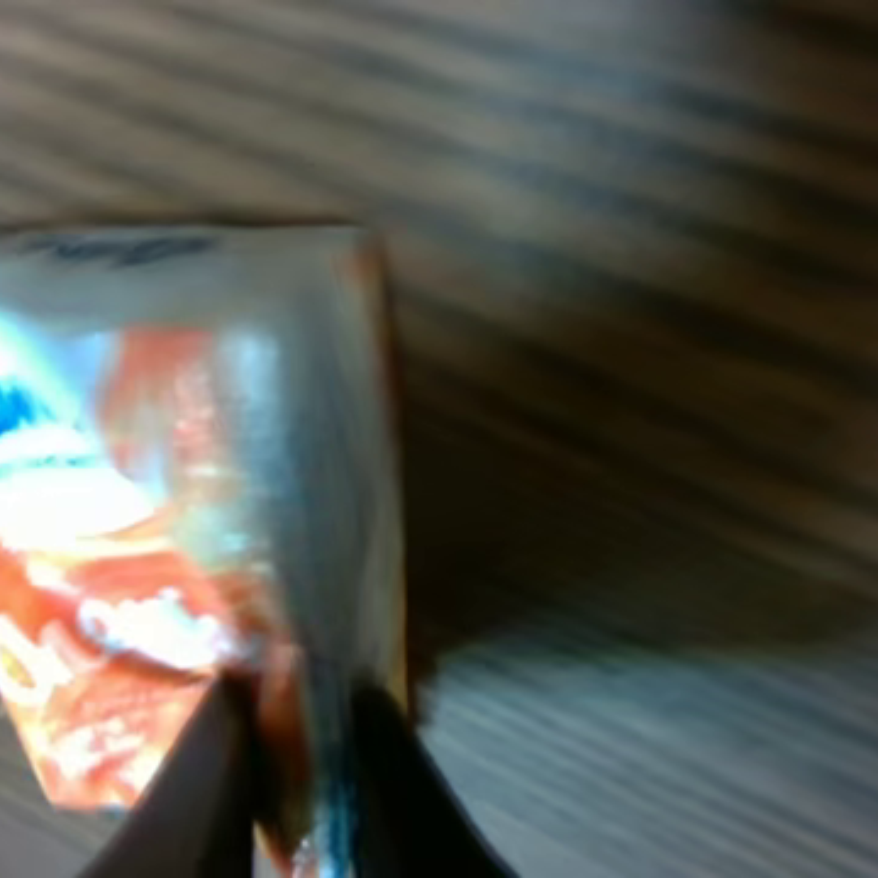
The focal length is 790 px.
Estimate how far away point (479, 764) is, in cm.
10.4
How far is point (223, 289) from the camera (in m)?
0.074
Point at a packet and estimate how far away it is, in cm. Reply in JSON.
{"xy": [40, 381], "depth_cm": 7.9}
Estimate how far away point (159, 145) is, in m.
0.077
